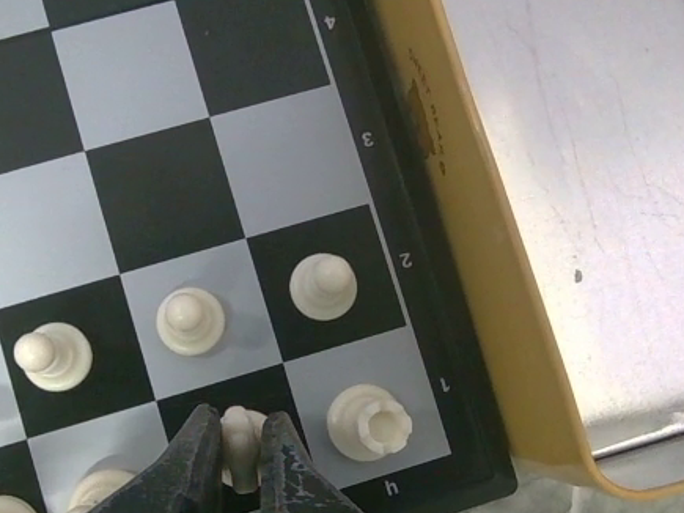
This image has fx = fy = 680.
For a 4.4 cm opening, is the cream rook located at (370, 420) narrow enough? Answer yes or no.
yes
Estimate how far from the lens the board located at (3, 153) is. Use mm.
165 mm
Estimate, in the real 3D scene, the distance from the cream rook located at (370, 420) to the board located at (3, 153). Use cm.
10.9 cm
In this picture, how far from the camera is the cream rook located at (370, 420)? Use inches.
6.1 in
